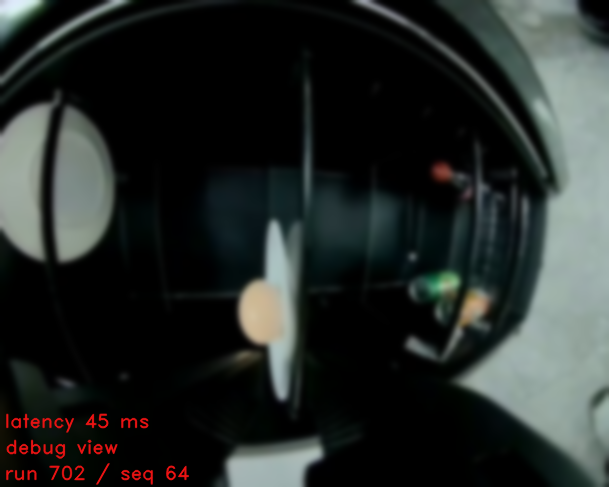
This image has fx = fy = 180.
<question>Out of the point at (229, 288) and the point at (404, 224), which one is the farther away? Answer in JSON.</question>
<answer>{"answer": "point at (404, 224)"}</answer>
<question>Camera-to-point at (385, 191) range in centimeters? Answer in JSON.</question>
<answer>{"answer_cm": 46.6}</answer>
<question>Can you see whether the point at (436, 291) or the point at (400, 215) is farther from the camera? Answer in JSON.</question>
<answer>{"answer": "point at (400, 215)"}</answer>
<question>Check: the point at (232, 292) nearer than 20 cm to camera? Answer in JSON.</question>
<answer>{"answer": false}</answer>
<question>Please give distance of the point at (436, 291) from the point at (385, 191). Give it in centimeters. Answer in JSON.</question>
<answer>{"answer_cm": 28.5}</answer>
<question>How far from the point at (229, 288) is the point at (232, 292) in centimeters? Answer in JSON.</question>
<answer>{"answer_cm": 1.5}</answer>
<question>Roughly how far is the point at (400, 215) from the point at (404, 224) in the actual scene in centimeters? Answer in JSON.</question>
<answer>{"answer_cm": 2.8}</answer>
